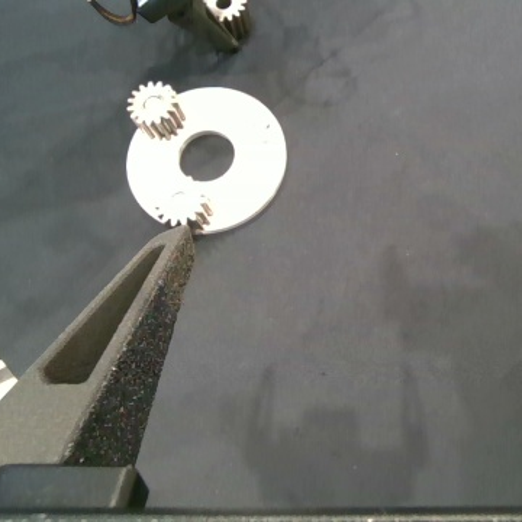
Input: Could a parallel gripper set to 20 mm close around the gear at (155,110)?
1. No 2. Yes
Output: 1
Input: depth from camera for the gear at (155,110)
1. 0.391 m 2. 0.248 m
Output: 1
